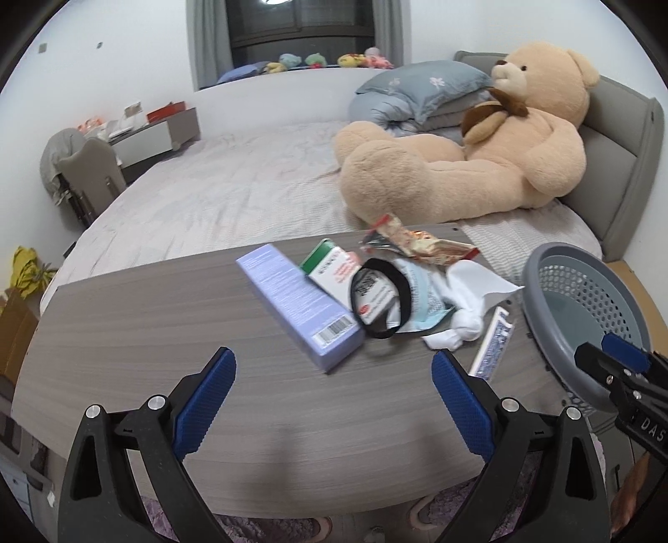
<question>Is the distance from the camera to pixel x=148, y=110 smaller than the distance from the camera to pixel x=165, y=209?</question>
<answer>No</answer>
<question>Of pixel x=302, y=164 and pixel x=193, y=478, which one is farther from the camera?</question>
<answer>Pixel x=302, y=164</answer>
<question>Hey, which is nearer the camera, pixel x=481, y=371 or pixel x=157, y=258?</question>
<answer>Pixel x=481, y=371</answer>
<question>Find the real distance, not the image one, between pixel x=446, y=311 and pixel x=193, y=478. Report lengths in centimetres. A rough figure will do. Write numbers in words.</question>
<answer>Twenty-six centimetres</answer>
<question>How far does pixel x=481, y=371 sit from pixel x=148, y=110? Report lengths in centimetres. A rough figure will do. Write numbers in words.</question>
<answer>Two hundred sixteen centimetres</answer>
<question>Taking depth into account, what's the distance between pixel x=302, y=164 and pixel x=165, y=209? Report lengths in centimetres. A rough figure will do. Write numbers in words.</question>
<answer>Fifty centimetres</answer>
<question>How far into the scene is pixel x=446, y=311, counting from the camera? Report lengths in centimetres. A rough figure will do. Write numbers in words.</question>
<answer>Twenty-three centimetres</answer>
